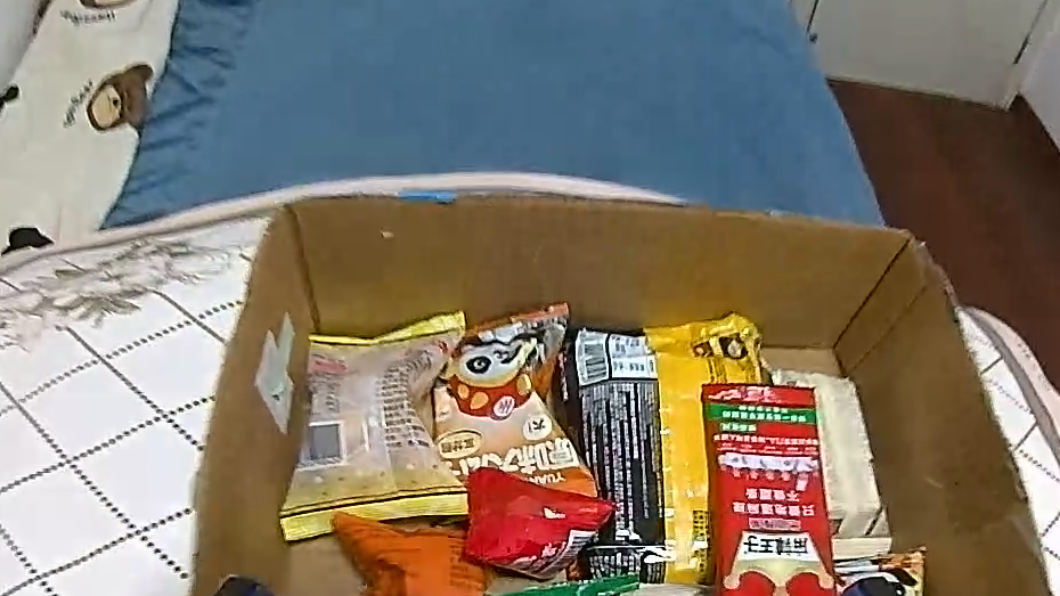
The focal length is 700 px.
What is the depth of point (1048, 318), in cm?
144.6
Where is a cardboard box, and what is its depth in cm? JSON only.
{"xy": [848, 300], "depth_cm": 38.6}
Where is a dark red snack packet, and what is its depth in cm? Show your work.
Pixel: (526, 525)
Edge pixels: (468, 510), (587, 544)
Size in the image = sqrt((587 - 468)**2 + (544 - 510)**2) = 124 px
Real size ~ 5.4 cm
Depth = focal length * real size / size in the image = 700 * 5.4 / 124 = 30.5 cm
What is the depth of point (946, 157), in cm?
171.5
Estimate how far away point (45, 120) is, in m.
0.879
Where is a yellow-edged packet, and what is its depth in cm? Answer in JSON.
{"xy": [367, 443], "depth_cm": 30.4}
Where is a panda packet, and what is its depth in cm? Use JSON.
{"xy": [494, 417], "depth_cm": 34.0}
